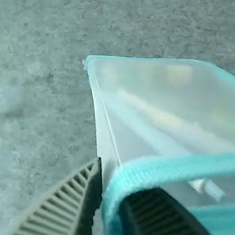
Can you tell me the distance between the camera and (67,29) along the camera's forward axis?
0.32 m

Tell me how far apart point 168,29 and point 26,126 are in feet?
0.62

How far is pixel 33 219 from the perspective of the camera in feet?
0.28

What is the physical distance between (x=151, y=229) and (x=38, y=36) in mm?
282

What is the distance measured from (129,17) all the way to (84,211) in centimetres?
28.3

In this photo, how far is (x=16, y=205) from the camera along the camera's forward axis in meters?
0.22

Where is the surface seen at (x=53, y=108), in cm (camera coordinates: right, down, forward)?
(-6.0, -0.9, 26.7)

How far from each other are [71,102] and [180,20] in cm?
16.5

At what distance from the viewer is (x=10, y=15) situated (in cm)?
33.5

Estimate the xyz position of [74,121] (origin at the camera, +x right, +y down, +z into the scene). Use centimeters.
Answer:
(-4.0, 0.4, 25.9)

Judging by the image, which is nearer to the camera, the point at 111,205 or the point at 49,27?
the point at 111,205

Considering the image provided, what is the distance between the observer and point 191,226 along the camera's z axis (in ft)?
0.26

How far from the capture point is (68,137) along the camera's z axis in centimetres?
25.1

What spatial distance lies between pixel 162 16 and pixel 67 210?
293 mm

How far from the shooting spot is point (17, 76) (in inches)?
11.36

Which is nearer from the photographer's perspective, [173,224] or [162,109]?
[173,224]

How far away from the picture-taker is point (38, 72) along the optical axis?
0.953 ft

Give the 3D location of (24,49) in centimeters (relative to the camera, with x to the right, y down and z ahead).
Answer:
(-9.8, -7.2, 30.7)

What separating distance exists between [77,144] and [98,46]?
0.12 metres

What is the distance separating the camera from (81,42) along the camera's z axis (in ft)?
1.02

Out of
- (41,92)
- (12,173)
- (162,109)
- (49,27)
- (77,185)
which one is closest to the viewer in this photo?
(77,185)

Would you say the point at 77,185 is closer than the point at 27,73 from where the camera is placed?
Yes

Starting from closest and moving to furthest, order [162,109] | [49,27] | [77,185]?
[77,185], [162,109], [49,27]
